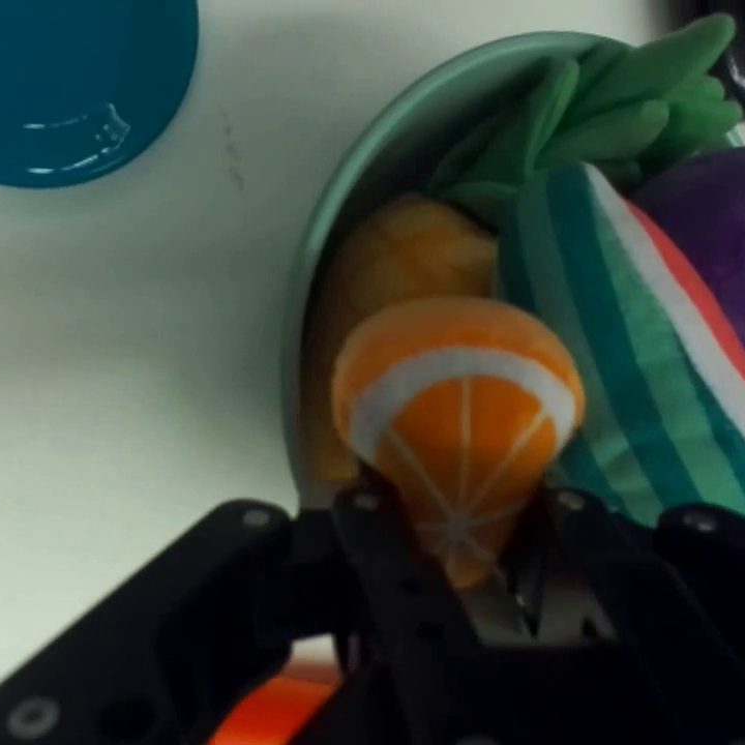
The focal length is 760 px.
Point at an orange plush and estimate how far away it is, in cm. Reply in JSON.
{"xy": [457, 404], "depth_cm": 13.1}
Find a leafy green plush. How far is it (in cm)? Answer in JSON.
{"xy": [613, 119], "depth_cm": 19.2}
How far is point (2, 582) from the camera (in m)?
0.24
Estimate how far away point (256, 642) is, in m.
0.12
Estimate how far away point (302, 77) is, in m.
0.26
